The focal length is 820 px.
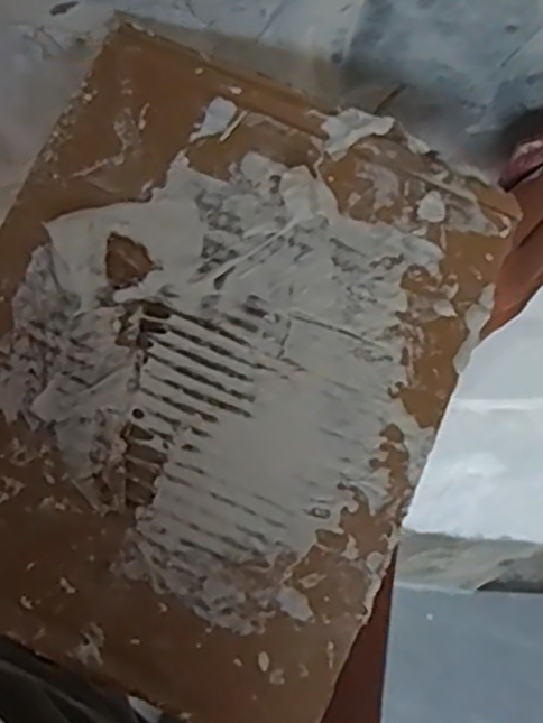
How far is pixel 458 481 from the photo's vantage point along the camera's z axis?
3.047 ft

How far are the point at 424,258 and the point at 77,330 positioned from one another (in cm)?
14.0

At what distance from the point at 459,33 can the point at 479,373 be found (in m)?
0.336

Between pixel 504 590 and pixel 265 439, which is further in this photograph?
pixel 504 590

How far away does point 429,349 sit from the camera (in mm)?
320

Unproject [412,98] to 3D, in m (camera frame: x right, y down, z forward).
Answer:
(0.067, -0.125, 0.388)

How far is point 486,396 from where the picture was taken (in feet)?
2.238

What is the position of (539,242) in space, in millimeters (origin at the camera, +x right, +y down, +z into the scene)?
(127, -56, 389)

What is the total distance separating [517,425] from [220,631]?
509 mm

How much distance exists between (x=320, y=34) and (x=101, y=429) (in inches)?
7.71

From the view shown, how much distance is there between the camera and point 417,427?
312 millimetres

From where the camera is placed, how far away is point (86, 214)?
320 mm

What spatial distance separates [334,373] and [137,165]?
118 mm

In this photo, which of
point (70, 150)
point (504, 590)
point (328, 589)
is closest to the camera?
point (328, 589)

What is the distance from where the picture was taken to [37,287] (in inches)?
12.64

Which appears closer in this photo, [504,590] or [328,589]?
[328,589]

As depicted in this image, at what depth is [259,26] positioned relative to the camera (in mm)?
354

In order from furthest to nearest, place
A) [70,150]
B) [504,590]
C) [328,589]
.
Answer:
[504,590]
[70,150]
[328,589]

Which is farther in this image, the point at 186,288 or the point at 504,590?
the point at 504,590

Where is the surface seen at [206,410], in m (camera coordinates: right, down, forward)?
(-0.025, 0.019, 0.311)

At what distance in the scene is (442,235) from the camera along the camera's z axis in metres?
0.331

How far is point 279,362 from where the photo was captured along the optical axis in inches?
12.41

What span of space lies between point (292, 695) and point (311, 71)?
26.8 centimetres
